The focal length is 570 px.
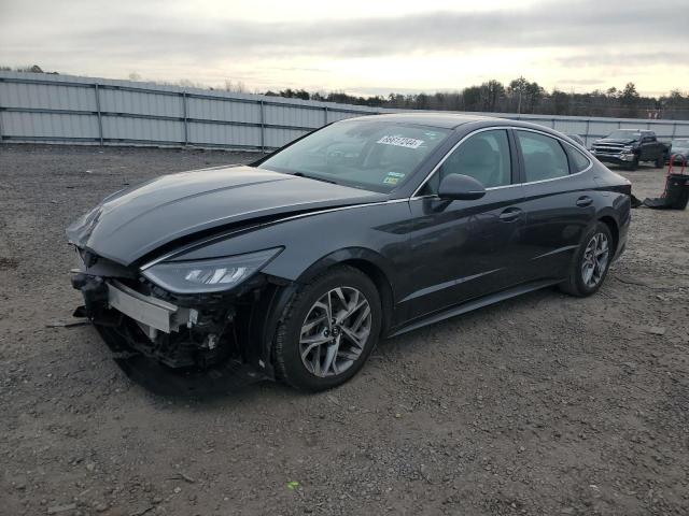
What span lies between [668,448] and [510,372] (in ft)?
3.38

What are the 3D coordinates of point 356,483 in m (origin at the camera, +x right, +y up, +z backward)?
(0.06, -1.04, -2.62)

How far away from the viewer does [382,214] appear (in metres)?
3.50

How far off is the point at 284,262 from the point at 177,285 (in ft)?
1.83

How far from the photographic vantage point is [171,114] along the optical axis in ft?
60.4

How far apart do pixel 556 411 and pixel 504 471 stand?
0.77 m

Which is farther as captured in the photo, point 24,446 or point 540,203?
point 540,203

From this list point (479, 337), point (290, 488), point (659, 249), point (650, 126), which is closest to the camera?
point (290, 488)

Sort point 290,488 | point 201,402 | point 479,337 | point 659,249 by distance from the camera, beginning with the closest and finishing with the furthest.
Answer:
1. point 290,488
2. point 201,402
3. point 479,337
4. point 659,249

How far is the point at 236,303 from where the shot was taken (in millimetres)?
2895

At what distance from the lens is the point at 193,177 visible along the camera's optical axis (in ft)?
13.1

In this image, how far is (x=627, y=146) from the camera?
24.1m

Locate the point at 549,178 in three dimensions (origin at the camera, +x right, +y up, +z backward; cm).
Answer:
(175, 68, -484)

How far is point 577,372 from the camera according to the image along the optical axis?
3.88 meters

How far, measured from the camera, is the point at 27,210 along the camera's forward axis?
7391 millimetres

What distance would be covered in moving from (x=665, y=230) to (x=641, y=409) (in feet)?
22.6

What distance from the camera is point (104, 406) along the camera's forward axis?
3.06m

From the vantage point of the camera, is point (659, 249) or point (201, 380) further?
point (659, 249)

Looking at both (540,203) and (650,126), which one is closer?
(540,203)

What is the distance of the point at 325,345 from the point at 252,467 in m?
0.87

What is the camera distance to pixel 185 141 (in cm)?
1880

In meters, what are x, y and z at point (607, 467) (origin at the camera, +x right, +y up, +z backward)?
(1.32, -1.05, -2.85)

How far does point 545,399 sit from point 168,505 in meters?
2.27
